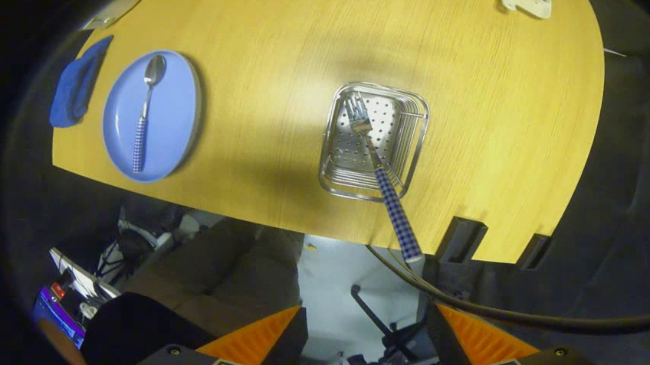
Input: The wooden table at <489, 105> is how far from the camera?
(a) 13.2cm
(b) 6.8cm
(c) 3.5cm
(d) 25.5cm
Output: d
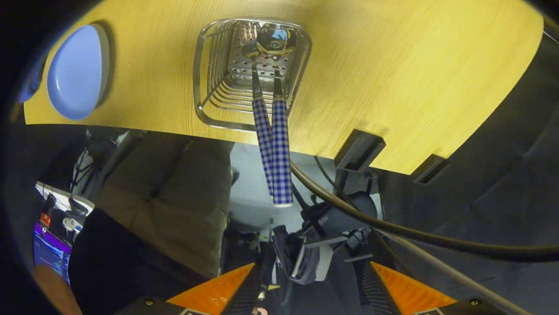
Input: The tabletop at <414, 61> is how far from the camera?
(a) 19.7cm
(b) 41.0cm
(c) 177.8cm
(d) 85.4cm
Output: a
